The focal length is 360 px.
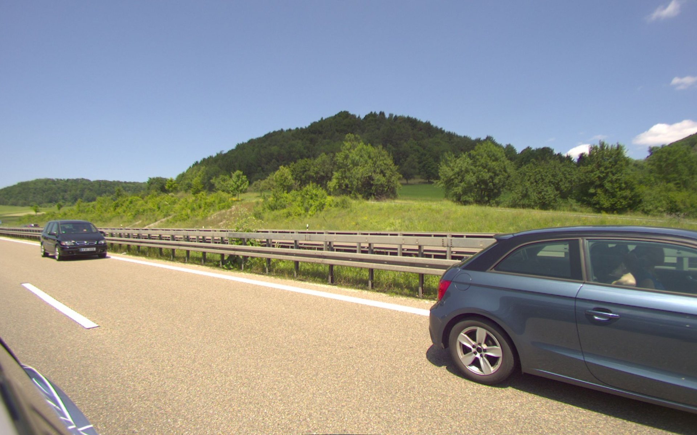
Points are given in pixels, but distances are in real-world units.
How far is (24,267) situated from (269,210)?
137 ft

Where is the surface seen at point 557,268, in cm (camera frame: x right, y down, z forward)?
(193, 45, 326)

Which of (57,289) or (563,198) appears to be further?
(563,198)

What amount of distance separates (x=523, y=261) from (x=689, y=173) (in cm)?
6832

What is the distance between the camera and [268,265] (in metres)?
11.0

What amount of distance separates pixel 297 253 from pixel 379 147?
5704 centimetres

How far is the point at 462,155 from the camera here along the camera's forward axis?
59.7 metres

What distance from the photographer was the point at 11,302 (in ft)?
22.9

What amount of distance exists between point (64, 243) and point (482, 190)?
172 feet

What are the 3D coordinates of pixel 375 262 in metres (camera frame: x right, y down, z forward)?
(0.71, 1.00, 7.96)

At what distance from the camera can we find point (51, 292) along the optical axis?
25.9 ft

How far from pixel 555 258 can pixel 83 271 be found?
13.2m

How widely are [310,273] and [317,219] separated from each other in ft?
113

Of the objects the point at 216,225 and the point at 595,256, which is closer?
the point at 595,256

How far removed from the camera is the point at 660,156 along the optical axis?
53314 millimetres

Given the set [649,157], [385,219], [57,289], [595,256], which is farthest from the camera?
[649,157]

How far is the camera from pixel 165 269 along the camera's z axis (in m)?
11.5

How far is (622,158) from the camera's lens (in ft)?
165

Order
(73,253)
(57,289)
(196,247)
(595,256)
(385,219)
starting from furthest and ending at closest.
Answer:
(385,219) → (73,253) → (196,247) → (57,289) → (595,256)

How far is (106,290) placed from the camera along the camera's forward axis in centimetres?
805

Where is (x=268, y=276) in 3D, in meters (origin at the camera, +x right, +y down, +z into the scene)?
(-2.22, 1.72, 10.71)

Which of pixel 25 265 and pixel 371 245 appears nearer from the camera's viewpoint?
pixel 371 245

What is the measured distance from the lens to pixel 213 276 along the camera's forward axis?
9.91m
